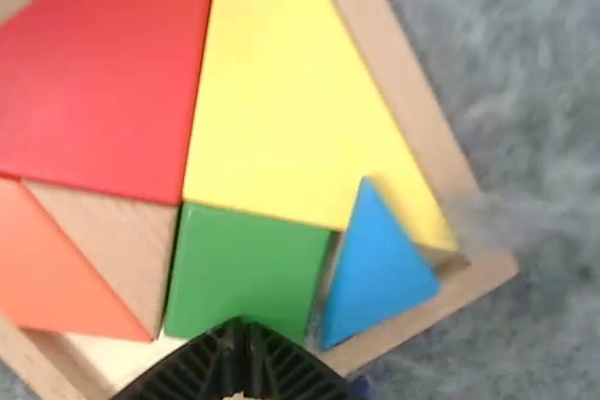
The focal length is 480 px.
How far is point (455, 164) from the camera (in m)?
0.113
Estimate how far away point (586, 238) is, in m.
0.129
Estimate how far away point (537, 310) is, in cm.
13.5
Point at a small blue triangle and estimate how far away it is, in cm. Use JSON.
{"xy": [384, 279], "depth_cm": 11.5}
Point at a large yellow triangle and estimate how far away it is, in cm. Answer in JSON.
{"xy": [295, 122], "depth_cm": 10.7}
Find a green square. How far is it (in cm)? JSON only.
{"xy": [252, 266], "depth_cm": 11.5}
